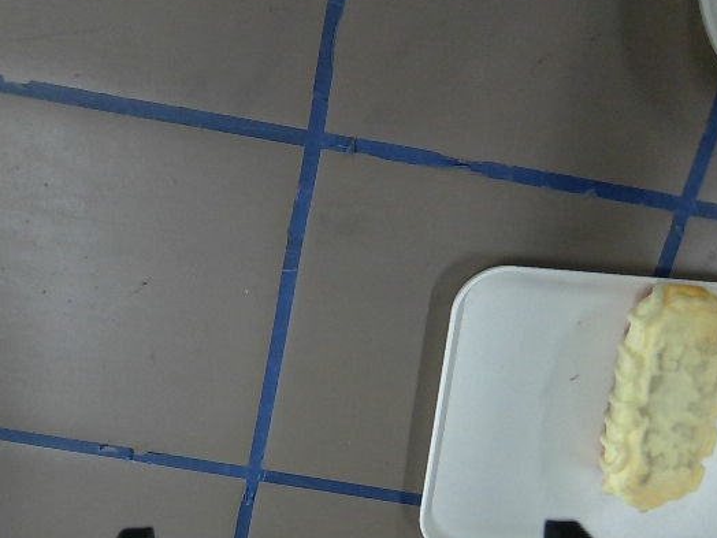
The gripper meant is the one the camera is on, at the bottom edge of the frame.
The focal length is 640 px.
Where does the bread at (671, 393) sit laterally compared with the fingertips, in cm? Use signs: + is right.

+21.6

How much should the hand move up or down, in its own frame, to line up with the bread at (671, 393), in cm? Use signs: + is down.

+2.0

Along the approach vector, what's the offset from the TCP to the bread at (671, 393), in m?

0.229

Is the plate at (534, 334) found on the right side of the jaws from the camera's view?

yes

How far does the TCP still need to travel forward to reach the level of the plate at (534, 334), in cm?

26.7

